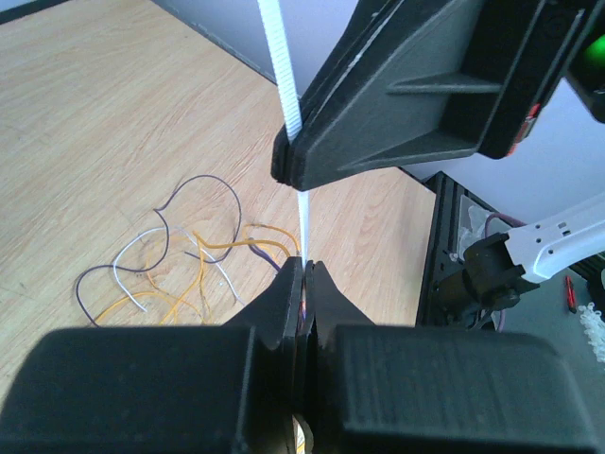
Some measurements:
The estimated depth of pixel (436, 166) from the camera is 31.4 in.
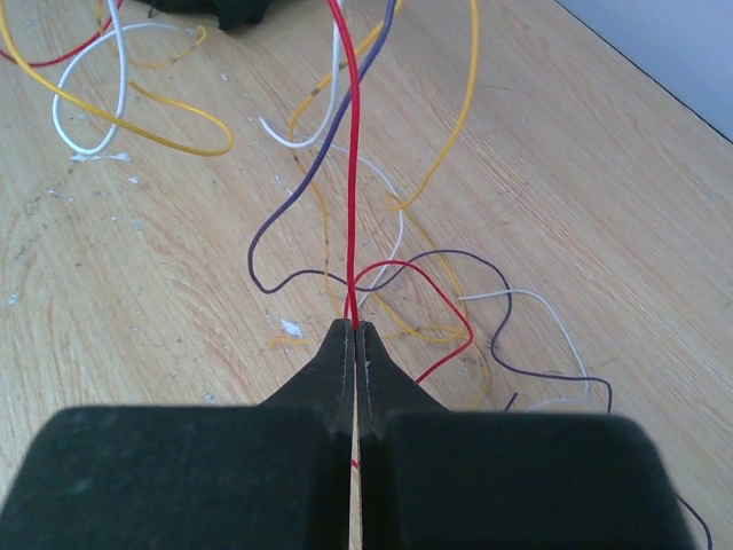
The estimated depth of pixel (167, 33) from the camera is 15.6 in.
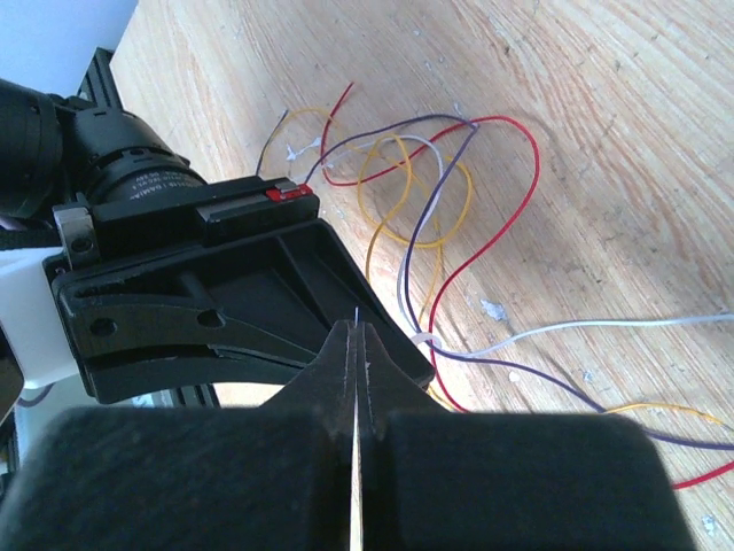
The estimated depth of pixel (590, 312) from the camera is 8.3 in.
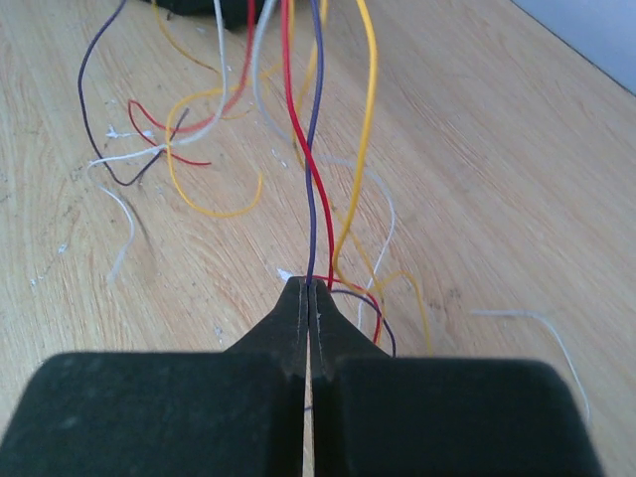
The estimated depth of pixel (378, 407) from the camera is 1.2 in.
